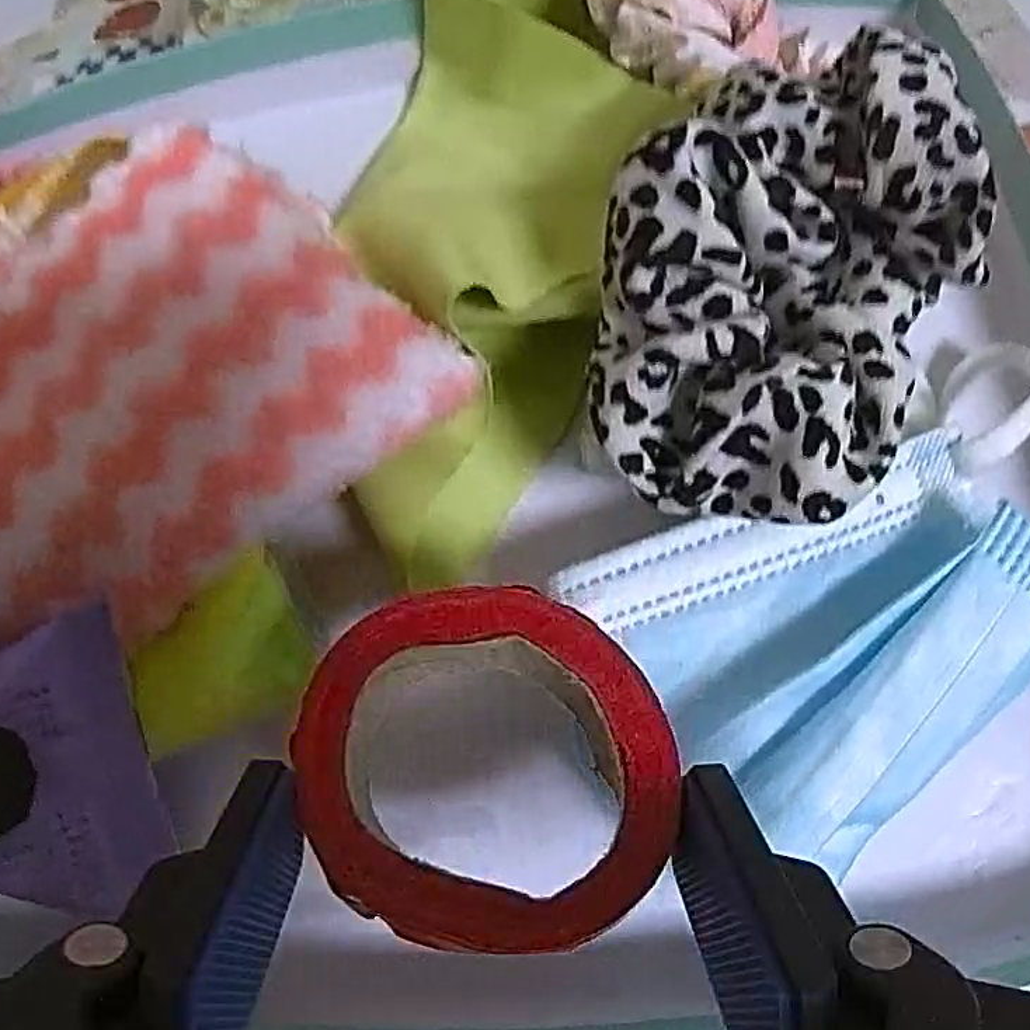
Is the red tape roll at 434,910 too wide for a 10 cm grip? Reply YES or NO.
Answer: NO
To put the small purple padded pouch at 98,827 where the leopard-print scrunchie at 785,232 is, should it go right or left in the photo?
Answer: Right
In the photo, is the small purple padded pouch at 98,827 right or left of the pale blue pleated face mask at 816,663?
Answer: Left
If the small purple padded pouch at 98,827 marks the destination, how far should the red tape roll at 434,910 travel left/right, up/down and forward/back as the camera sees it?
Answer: 6 cm to the left, 0 cm up and 2 cm forward
